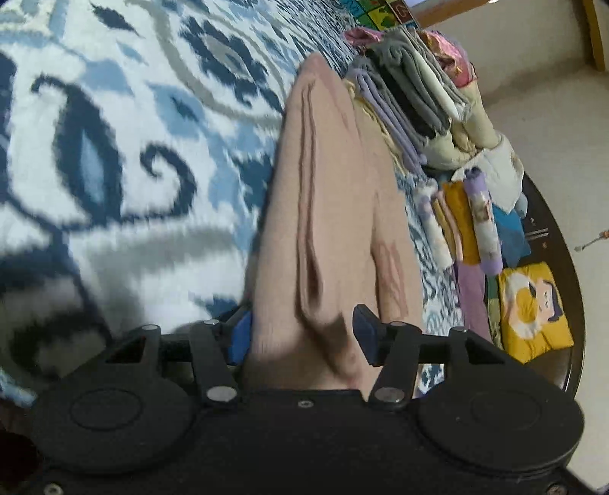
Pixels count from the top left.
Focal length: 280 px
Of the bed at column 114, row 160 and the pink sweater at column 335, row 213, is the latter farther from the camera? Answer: yes
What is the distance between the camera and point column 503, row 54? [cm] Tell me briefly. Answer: 128.7 centimeters.
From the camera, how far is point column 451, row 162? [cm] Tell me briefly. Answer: Somewhere near 96.5 centimeters.
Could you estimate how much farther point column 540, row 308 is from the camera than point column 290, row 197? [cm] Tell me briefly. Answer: Around 58.3 centimeters, I think.
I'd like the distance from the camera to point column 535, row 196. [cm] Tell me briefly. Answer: Roughly 110.3 centimeters from the viewpoint.
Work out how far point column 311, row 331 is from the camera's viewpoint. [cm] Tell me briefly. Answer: Close to 14.5 centimeters.
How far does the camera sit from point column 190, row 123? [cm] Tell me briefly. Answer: The camera is 14.4 centimeters from point column 190, row 123.
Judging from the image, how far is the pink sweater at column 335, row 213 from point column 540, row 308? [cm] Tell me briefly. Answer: That's roughly 103.3 centimeters.
